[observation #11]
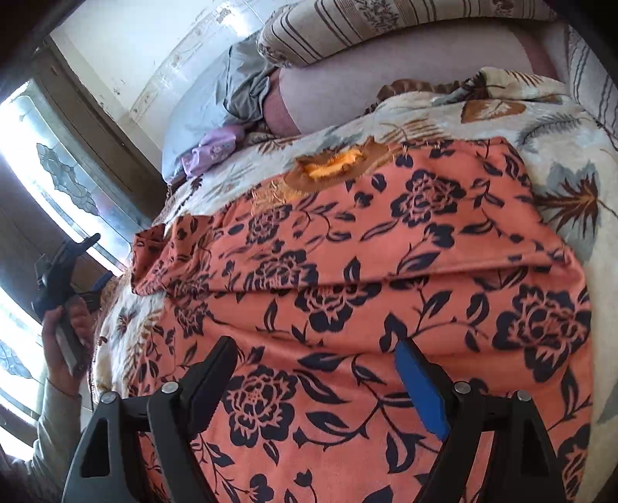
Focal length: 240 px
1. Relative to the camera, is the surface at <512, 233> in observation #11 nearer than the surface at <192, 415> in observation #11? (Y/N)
N
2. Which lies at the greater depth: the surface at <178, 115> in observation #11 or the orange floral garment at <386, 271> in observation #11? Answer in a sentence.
I think the surface at <178, 115> in observation #11.
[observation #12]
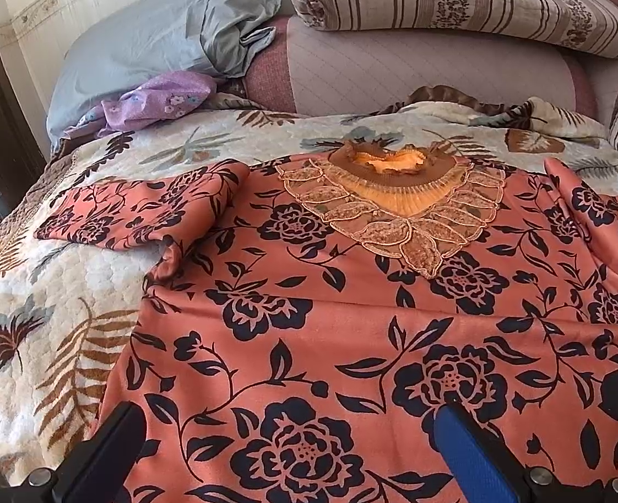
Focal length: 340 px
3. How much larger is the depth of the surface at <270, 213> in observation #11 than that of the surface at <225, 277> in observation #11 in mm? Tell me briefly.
Looks like 42 millimetres.
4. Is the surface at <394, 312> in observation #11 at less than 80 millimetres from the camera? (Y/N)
N
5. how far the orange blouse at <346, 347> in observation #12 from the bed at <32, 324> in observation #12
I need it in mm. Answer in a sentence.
The distance is about 320 millimetres.
